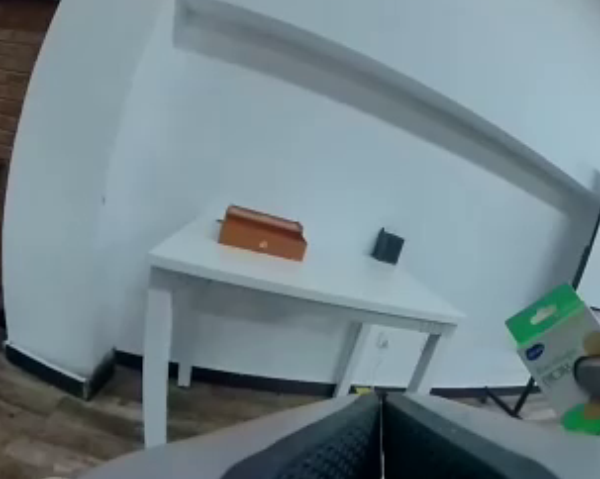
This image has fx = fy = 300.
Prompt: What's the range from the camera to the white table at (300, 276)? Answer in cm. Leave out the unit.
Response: 97

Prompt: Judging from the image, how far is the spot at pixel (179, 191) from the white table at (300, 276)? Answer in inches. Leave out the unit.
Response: 35

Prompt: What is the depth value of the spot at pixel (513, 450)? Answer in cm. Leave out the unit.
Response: 5

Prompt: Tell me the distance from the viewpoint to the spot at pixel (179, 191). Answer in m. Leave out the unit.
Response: 1.50

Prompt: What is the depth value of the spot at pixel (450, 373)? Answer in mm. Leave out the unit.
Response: 1950

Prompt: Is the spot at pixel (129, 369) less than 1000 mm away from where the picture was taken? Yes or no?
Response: no

